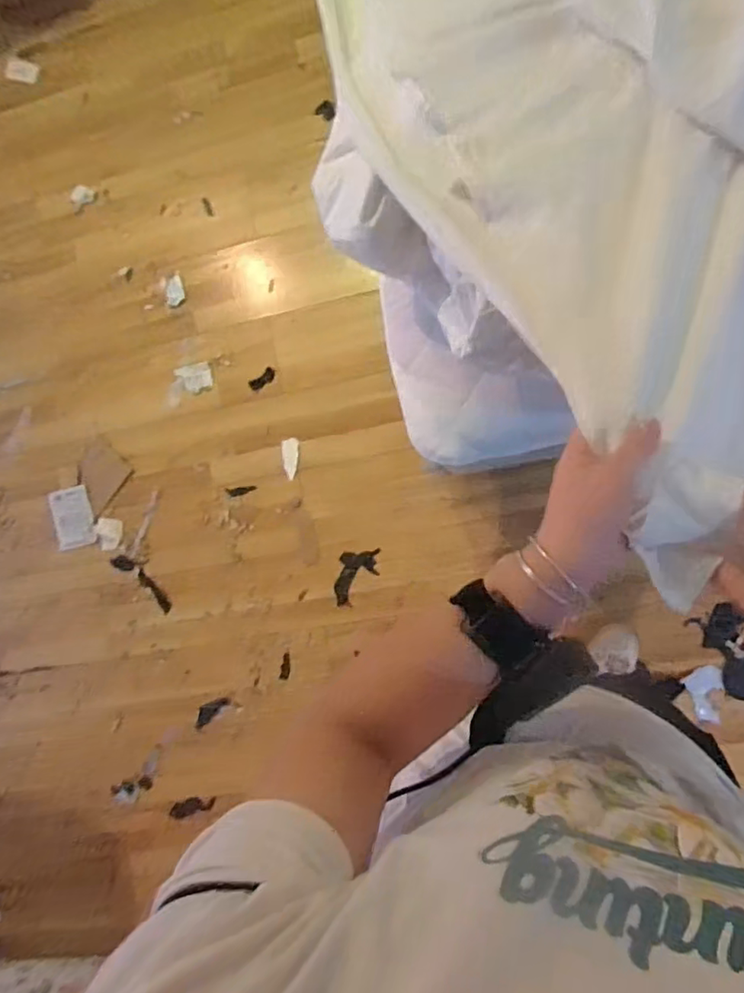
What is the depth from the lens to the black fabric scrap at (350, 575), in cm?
151.3
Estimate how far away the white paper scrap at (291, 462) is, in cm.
154.8
